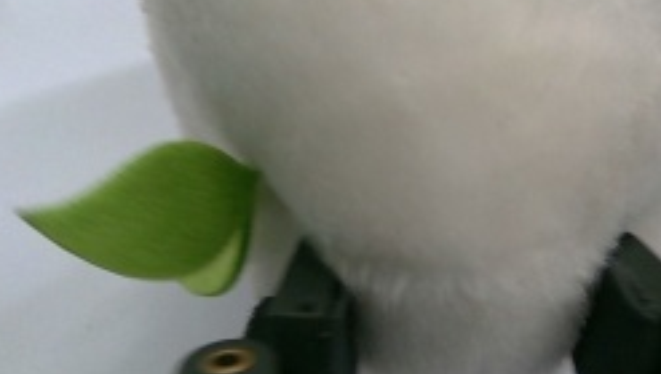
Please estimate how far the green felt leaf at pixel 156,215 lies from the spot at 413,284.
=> Best guess: 3.8 cm.
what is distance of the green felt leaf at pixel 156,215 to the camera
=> Somewhere near 8.8 cm.
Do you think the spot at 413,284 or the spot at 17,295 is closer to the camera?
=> The spot at 413,284 is closer to the camera.
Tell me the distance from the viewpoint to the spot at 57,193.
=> That's 17.6 cm.
